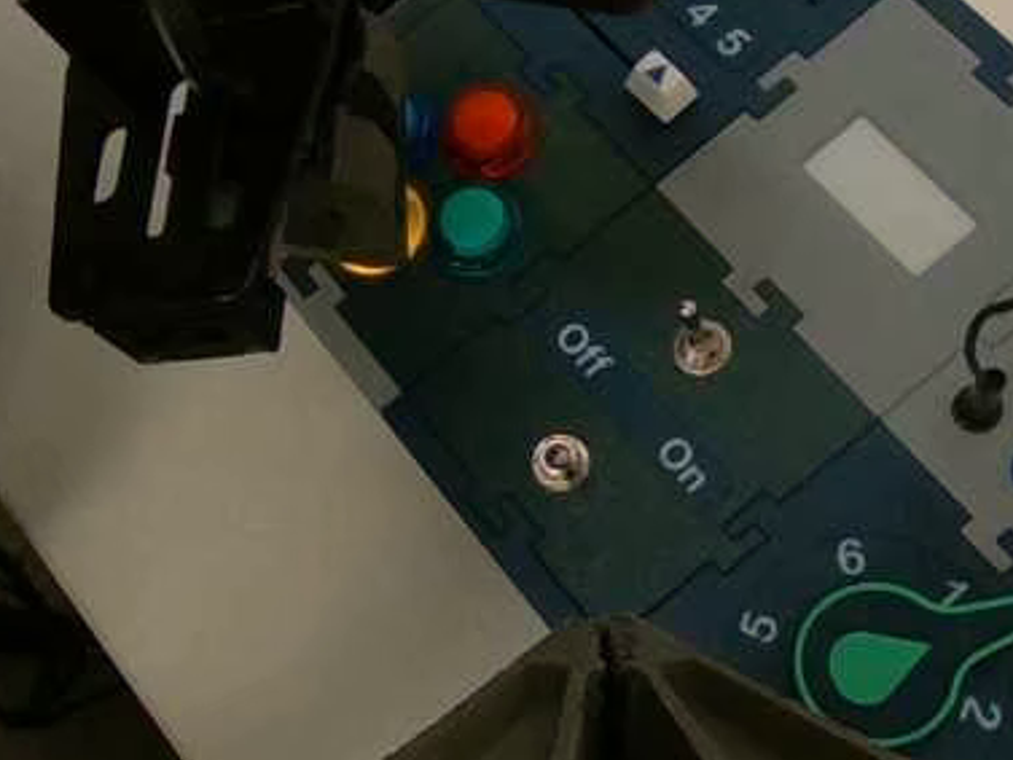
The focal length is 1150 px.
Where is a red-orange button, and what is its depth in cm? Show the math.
Position in the image: (485, 135)
Edge pixels: (489, 87), (489, 178)
Apparent size = 178 - 87 = 91 px
Actual size ~ 2.9 cm
Depth = focal length * actual size / apparent size = 1150 * 2.9 / 91 = 36.6 cm
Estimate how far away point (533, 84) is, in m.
0.368
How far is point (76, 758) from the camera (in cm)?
64.0
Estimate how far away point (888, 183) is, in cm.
34.1
